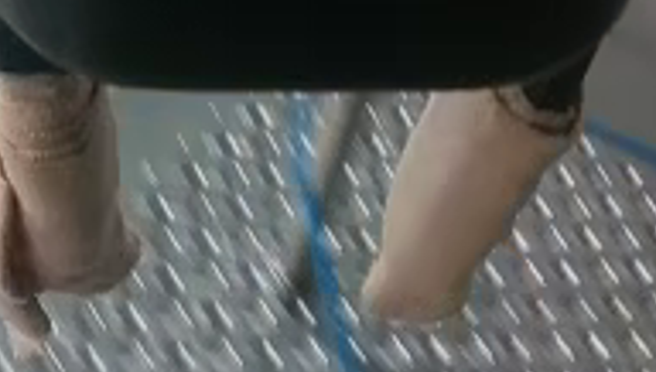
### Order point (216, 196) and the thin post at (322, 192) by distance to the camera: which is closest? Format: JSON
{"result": "thin post at (322, 192)"}

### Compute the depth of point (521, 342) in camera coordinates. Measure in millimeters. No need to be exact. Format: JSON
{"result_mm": 362}

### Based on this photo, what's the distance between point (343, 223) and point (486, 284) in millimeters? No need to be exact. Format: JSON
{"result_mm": 54}

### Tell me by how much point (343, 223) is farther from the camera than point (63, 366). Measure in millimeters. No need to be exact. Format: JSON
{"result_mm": 59}

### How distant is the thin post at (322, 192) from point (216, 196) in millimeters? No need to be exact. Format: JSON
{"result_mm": 66}

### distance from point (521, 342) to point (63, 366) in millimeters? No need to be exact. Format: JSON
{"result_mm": 154}

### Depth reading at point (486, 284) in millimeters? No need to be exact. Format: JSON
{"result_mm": 373}

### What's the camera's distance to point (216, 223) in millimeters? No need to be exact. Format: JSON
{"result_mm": 362}

